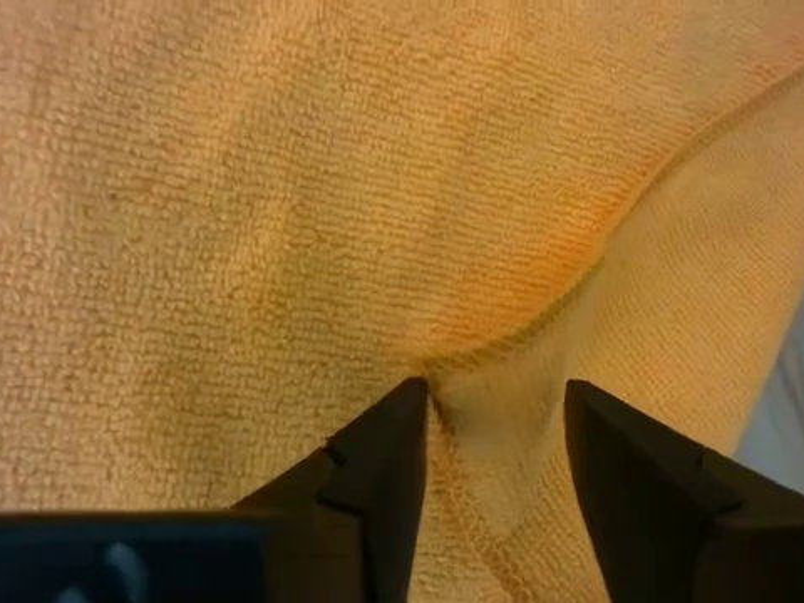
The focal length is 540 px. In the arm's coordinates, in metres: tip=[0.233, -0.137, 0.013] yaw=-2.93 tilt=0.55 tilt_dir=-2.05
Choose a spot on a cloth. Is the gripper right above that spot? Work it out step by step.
Cloth: pixel (270, 203)
Where the gripper would land: (479, 397)
Error right in the picture ≈ -0.044 m
Error up in the picture ≈ 0.039 m
Picture right, in the arm's axes = (cos(yaw), sin(yaw)) = (cos(-2.93), sin(-2.93)) = (-0.978, -0.210)
Picture up, in the arm's axes = (-sin(yaw), cos(yaw)) = (0.210, -0.978)
Move = error right * picture right + error up * picture up = -0.044 * (-0.978, -0.210) + 0.039 * (0.210, -0.978) = (0.051, -0.029) m
Goal = tip + move = (0.233, -0.137) + (0.051, -0.029) = (0.284, -0.166) m
Length of the move = sqrt(0.051^2 + (-0.029)^2) = 0.059 m
Lined up (within 0.02 m)? 0.059 >= 0.02, so no
